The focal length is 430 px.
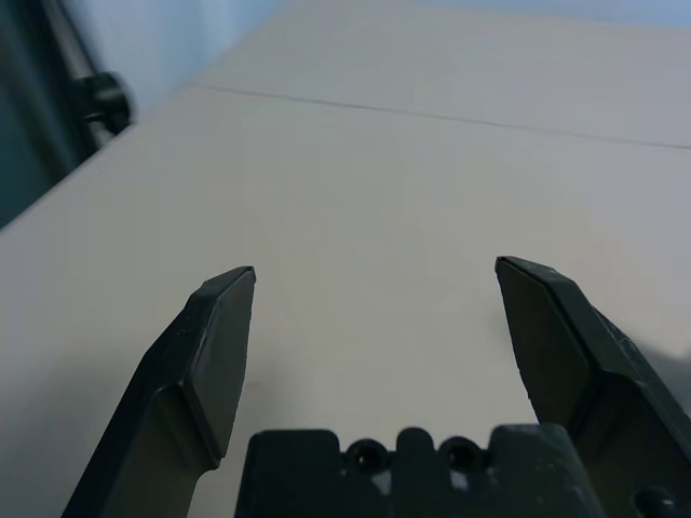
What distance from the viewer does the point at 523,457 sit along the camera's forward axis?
2.44 inches

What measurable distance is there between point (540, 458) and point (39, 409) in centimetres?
21.9

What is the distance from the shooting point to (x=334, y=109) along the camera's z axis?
474 millimetres

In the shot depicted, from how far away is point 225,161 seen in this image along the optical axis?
372 millimetres

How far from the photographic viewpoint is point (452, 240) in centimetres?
31.9

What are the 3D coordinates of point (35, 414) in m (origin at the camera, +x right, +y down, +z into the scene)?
(-0.142, 0.070, 0.192)

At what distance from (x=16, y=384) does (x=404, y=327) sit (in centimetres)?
20.0

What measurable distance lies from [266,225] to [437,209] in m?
0.14

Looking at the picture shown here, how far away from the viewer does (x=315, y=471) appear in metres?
0.06

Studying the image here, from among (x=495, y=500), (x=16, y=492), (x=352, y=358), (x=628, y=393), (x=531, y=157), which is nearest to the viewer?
(x=495, y=500)

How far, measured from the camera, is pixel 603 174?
0.40 metres

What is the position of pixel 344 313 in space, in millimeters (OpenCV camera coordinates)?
(-1, 31, 256)

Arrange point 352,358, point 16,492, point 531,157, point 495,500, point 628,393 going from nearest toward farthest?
point 495,500 → point 628,393 → point 16,492 → point 352,358 → point 531,157

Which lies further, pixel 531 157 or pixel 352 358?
pixel 531 157

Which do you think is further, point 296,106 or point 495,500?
point 296,106

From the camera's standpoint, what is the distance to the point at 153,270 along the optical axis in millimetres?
267

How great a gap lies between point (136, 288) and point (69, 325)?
0.129 feet

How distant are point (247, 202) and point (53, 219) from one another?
134mm

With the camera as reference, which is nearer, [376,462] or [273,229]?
[376,462]

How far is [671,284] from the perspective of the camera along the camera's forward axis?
0.967ft

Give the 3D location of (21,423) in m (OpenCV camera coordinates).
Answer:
(-0.146, 0.072, 0.188)

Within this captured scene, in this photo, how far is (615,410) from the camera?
0.266 ft

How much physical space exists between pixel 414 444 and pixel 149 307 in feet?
0.72
